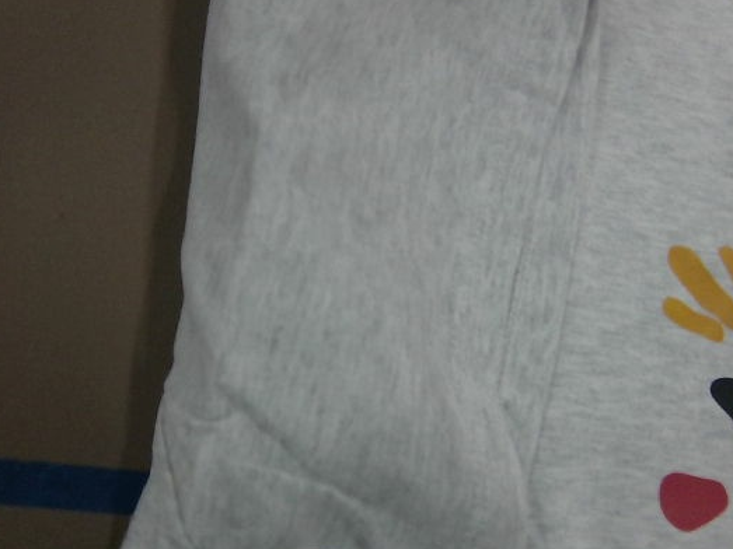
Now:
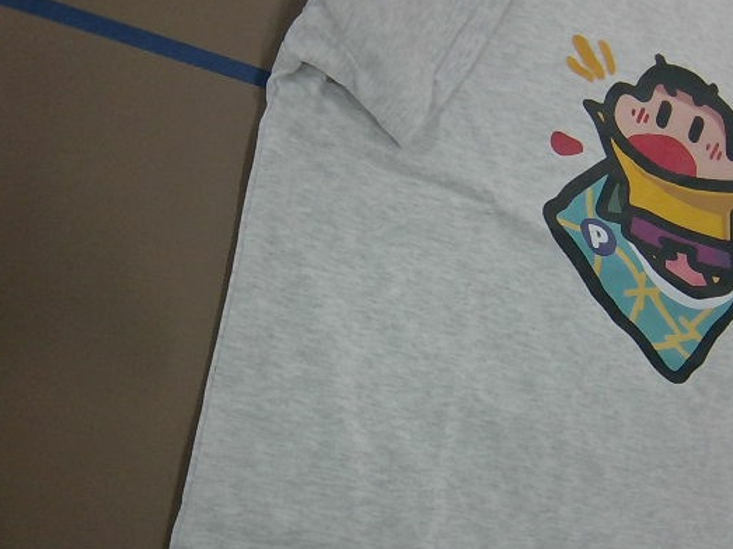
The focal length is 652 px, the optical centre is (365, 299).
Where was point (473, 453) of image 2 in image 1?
out of view
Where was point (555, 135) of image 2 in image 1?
[669, 484]
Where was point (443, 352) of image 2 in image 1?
out of view
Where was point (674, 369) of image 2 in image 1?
out of view
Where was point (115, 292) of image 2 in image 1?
out of view
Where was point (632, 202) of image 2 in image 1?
out of view
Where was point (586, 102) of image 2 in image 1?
[718, 387]
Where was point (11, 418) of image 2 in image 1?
out of view
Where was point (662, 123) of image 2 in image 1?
out of view
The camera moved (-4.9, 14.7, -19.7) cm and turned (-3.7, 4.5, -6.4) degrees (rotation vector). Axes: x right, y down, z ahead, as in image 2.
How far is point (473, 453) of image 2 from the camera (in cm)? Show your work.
In image 1: out of view, so can't triangulate
Depth ~ 33.1 cm
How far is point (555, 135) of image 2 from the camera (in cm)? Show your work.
In image 1: (669, 484)
Lens distortion: small
Without the rotation = (669, 484) rotated by (3.7, -4.5, 6.4) degrees = (585, 463)
Shift in y = 463 - 135 = 328 px
Pixels from centre = 463 - 299 = 164 px
Depth = (focal length * move down - pixels from centre * move ahead) / shift = (652 * 14.7 - 164 * (-19.7)) / 328 = (9584.4 - (-3230.8)) / 328 = 12815.2 / 328 = 39.1 cm
